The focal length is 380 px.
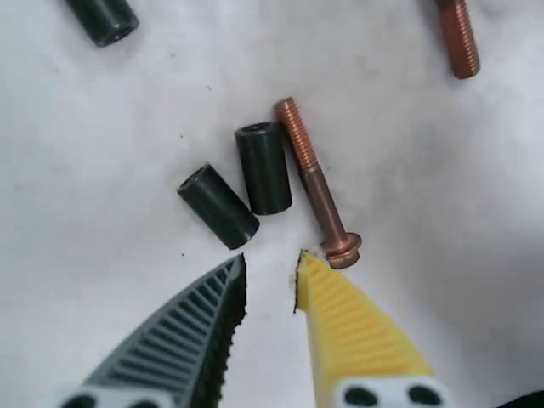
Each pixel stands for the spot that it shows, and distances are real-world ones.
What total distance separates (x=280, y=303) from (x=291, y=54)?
11.6cm

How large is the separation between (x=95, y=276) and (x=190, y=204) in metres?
0.070

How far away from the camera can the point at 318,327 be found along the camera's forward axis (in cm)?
9.9

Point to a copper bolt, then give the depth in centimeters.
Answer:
(312, 183), 16.1 centimeters

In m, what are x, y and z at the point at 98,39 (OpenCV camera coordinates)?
(-0.065, -0.062, 0.143)

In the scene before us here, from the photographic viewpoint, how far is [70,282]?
0.632 ft

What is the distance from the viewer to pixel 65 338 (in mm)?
205

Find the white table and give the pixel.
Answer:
[426,169]

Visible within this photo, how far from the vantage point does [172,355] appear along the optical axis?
0.088 meters

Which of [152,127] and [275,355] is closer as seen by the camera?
[152,127]

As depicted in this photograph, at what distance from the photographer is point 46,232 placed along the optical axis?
0.183m

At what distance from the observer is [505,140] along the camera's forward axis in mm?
160

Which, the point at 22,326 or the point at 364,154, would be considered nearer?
the point at 364,154

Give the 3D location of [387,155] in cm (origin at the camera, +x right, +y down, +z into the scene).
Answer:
(4.9, -2.2, 16.4)

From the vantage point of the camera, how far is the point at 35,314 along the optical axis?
20.1 cm

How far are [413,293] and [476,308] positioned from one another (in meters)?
0.032

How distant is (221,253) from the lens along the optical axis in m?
0.184

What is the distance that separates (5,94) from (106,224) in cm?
6.8
